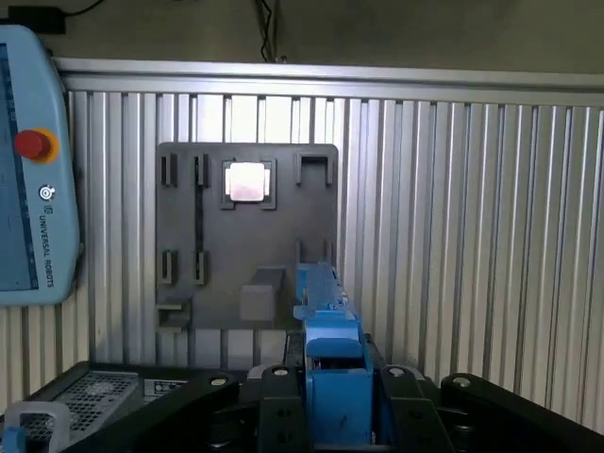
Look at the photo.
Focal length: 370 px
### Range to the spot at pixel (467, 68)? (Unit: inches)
48 in

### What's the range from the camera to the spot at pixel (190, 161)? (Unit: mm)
418 mm

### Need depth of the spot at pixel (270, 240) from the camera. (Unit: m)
0.43 m

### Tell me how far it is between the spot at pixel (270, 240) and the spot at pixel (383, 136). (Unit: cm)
18 cm

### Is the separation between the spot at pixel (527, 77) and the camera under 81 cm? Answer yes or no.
yes

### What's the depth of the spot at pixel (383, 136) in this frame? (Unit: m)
0.43 m

